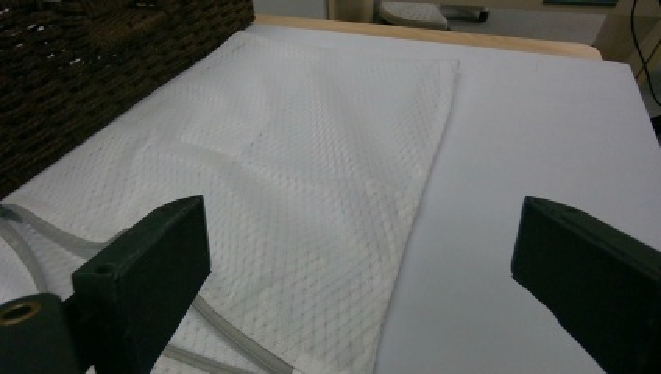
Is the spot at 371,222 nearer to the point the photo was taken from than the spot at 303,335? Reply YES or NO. NO
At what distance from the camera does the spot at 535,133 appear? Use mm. 264 mm
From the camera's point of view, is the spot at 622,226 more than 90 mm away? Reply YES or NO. YES
